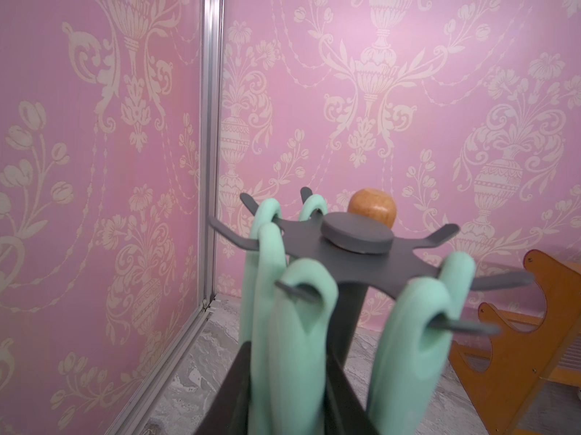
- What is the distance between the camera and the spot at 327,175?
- Around 54 cm.
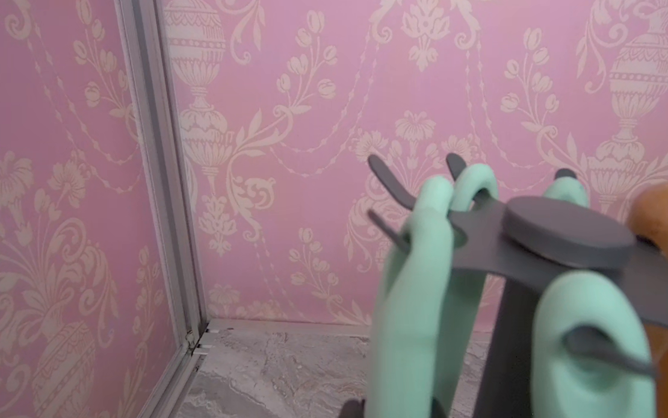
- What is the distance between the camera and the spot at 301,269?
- Around 64 cm.
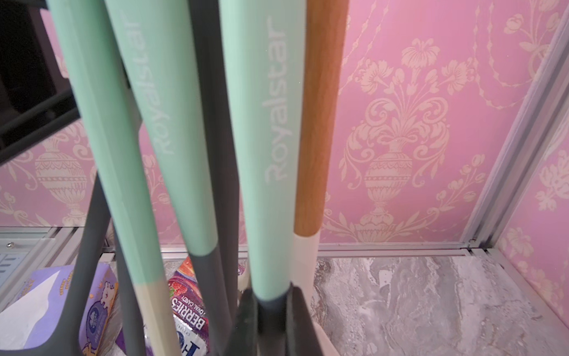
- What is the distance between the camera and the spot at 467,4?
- Around 35 cm.
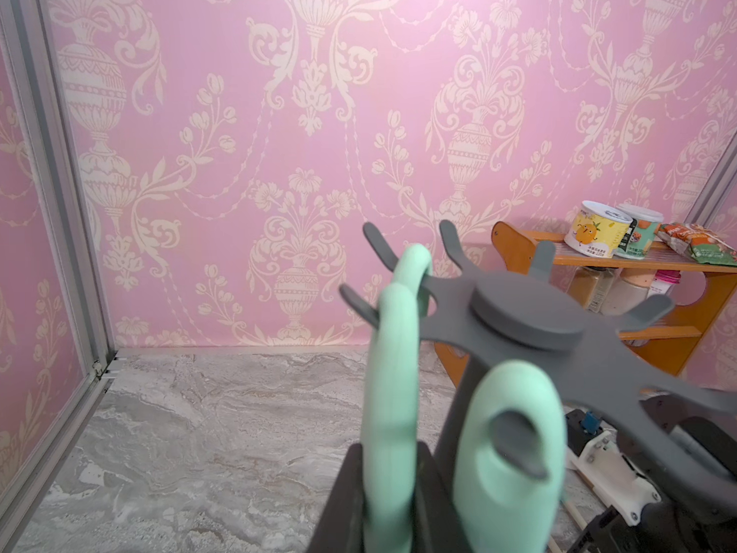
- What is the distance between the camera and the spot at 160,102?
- Around 47 cm.
